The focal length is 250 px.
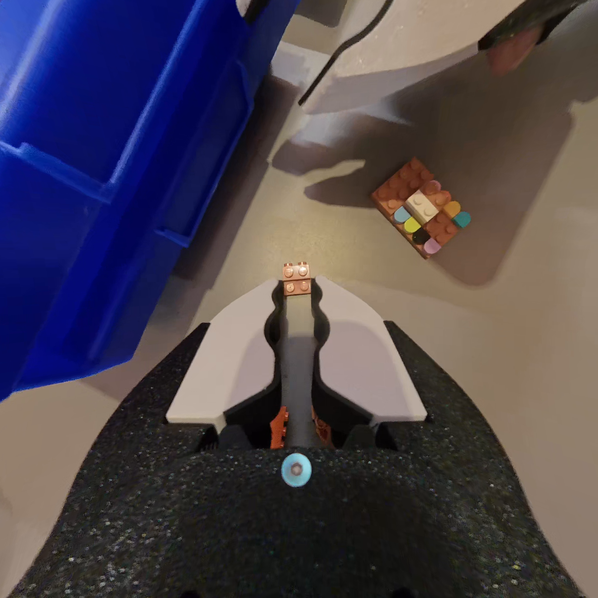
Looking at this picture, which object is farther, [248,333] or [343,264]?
[343,264]

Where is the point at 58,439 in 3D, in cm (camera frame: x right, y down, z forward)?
(-14.1, 8.2, 14.7)

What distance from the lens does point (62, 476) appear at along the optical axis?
0.15 meters

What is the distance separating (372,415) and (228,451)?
0.04 meters

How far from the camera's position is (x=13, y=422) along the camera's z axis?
0.15 m

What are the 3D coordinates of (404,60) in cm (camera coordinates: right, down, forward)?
(3.1, -7.0, 7.4)

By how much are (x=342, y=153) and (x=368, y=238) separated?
0.05 m

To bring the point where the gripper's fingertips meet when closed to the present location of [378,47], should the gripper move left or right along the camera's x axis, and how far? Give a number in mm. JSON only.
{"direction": "right", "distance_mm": 24}

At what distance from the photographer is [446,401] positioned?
0.07 meters

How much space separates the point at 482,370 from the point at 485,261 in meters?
0.06

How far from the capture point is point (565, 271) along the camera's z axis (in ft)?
0.47

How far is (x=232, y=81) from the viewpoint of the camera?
0.10m

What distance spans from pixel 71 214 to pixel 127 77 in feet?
0.12

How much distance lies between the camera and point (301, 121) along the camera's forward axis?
0.498ft

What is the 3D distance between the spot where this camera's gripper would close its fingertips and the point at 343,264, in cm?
2.9

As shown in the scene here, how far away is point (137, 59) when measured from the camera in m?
0.07

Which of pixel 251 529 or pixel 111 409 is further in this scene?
pixel 111 409

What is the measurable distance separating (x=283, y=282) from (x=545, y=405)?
161 mm

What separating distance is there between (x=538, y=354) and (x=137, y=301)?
0.684 feet

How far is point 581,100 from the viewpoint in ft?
0.48

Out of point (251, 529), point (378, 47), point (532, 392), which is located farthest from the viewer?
point (532, 392)

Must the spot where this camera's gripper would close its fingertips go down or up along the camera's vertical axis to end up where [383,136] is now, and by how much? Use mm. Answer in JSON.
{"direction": "up", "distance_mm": 87}

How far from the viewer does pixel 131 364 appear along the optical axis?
0.487 feet

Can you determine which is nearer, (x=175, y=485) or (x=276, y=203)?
(x=175, y=485)

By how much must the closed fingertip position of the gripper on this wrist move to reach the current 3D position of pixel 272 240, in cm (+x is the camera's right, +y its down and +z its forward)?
(-1.5, -2.5, 0.5)

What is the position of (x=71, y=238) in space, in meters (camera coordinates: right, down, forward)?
(-0.062, -0.016, 0.068)

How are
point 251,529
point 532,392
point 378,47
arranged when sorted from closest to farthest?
point 251,529 < point 378,47 < point 532,392
